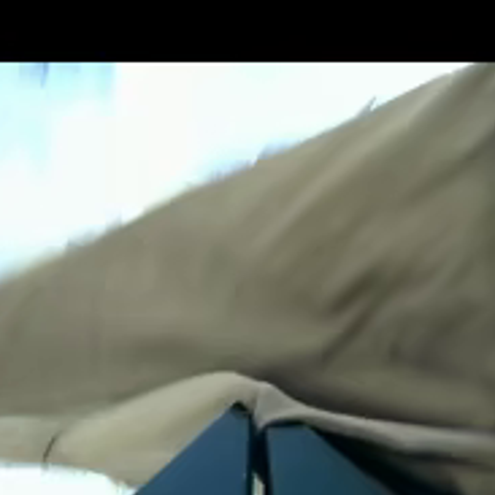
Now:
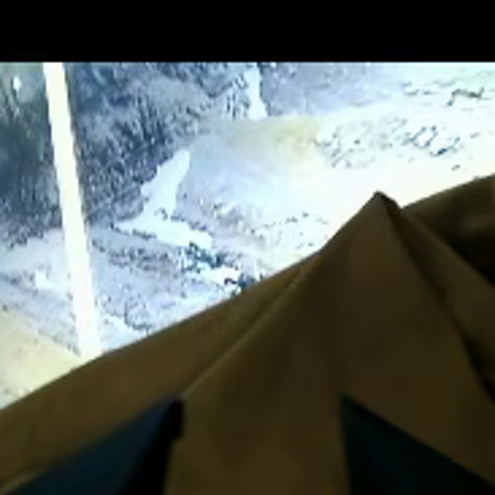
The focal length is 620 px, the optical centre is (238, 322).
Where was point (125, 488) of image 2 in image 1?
on the gripper
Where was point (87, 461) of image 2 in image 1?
on the gripper
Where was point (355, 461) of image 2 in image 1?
on the gripper
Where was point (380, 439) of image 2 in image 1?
on the gripper
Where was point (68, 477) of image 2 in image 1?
on the gripper
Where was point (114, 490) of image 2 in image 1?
on the gripper
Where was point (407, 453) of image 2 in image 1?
on the gripper
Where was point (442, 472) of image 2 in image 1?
on the gripper
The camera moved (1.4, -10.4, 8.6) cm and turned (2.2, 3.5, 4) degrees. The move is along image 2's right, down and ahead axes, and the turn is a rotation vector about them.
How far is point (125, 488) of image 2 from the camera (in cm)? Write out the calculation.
In image 1: it moves with the camera, so can't triangulate
Estimated depth ≈ 12.0 cm
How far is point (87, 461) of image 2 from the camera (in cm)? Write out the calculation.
In image 1: it moves with the camera, so can't triangulate
Estimated depth ≈ 12.5 cm
